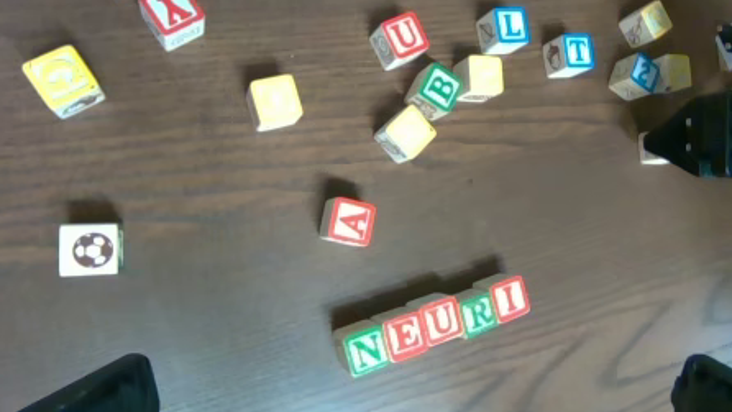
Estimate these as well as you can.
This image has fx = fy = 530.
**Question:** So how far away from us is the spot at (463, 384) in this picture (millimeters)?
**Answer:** 430 mm

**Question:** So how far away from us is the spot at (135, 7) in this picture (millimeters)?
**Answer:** 377 mm

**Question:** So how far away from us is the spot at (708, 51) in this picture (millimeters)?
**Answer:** 537 mm

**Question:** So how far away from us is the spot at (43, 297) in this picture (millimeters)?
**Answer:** 351 mm

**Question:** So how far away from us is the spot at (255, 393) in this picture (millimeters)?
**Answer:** 383 mm

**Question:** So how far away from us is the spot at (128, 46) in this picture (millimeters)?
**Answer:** 374 mm

